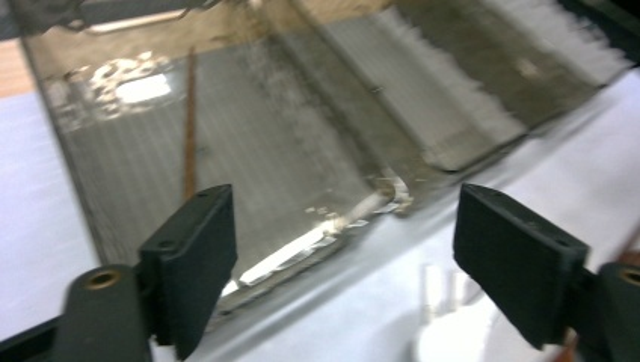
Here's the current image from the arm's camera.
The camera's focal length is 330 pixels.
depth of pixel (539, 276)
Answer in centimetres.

Approx. 6.9 centimetres

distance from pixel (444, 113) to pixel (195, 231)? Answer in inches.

Approx. 12.7 inches

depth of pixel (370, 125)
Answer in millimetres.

Approx. 248 millimetres

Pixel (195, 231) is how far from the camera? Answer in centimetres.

Approx. 7.1 centimetres

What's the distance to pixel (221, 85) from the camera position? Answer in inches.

Approx. 12.0 inches

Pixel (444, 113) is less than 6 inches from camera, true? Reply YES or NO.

NO

